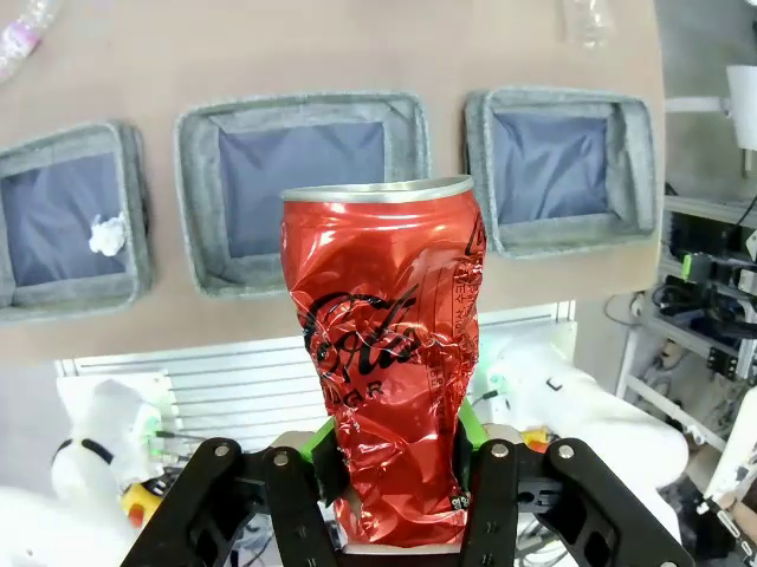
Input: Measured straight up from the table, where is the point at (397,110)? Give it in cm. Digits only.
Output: 2.5
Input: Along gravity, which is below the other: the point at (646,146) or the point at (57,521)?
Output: point at (646,146)
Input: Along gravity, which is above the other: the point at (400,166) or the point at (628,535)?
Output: point at (628,535)
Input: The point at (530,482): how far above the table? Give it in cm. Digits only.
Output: 48.2
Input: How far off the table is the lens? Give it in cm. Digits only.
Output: 55.3
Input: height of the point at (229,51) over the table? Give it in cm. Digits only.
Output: 0.0
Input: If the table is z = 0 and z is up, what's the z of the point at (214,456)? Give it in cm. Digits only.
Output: 46.2
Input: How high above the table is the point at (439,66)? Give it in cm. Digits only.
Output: 0.0
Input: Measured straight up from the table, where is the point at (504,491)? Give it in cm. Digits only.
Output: 48.8
